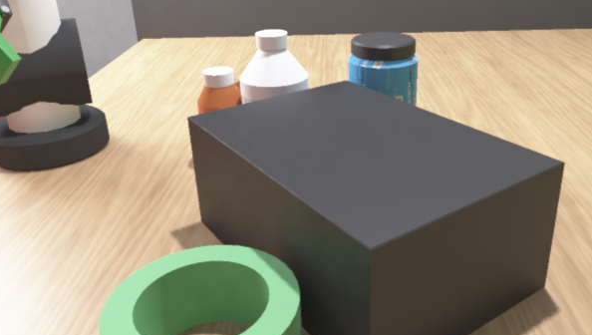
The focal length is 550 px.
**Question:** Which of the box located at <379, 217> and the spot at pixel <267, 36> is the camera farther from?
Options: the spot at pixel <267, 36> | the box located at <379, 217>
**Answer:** the spot at pixel <267, 36>

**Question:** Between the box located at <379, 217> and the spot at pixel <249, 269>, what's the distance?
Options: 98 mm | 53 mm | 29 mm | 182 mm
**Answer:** 98 mm

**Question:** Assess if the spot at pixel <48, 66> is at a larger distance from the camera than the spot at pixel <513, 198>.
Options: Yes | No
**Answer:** Yes

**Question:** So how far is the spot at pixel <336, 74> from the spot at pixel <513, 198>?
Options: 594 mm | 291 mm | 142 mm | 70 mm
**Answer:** 594 mm

